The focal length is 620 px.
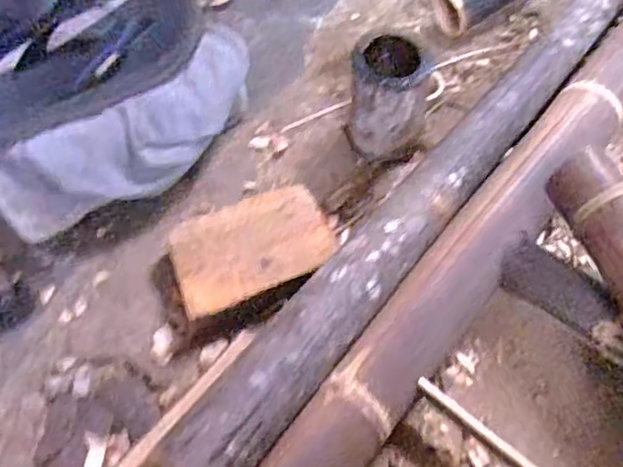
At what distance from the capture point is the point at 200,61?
2.386ft

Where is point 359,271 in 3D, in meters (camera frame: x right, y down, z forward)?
(0.043, 0.034, 0.549)

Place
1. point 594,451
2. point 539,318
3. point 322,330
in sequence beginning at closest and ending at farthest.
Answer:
point 322,330 → point 594,451 → point 539,318

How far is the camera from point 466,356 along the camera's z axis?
2.068 ft

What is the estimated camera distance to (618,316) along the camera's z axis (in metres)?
0.558

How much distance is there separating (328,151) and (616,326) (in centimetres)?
40.1

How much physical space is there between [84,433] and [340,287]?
0.288 m

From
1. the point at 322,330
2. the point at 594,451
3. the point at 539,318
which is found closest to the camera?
the point at 322,330

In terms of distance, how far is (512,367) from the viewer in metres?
0.630

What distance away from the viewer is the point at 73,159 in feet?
2.128

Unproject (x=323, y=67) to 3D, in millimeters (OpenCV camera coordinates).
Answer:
(18, -230, 857)

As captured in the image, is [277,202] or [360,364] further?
[277,202]

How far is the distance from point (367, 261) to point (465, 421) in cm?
16.9

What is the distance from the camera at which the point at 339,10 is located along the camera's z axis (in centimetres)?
93.6

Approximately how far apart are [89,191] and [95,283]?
0.099 m

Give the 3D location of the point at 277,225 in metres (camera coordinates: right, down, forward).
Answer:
(-0.035, -0.009, 0.662)

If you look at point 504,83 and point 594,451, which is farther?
point 504,83

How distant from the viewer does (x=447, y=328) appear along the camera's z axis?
608mm

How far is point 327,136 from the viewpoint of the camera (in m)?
0.787

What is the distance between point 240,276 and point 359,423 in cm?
19.3

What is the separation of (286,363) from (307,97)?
0.434 meters

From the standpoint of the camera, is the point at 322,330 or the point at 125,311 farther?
the point at 125,311

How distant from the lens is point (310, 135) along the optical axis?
781 millimetres
